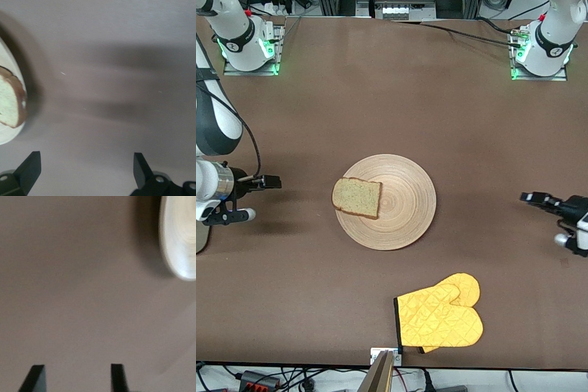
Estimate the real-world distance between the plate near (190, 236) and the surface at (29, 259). 30.4 cm
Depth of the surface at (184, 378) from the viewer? 78.3 cm
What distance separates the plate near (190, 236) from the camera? 48.2 cm
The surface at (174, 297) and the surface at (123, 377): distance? 44.4 cm
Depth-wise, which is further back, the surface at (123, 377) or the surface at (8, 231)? The surface at (8, 231)
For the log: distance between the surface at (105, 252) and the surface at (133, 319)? 16.2 cm
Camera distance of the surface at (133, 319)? 49.3 cm
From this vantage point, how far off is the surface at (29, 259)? 30.3 cm
